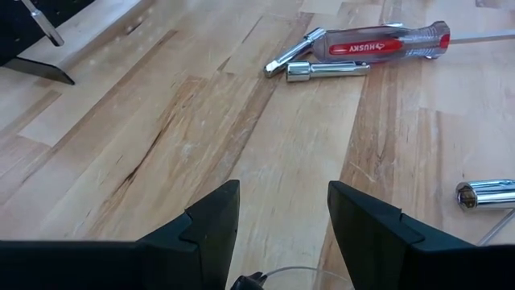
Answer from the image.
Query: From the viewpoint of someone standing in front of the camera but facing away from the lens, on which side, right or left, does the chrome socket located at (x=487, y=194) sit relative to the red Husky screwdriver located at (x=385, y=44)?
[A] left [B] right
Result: B
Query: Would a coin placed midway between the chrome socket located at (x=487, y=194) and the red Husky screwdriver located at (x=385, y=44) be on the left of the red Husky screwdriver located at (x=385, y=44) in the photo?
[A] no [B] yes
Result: A
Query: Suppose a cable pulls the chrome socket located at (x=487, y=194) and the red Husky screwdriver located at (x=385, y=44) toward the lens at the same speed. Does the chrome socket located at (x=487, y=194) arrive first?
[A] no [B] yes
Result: B
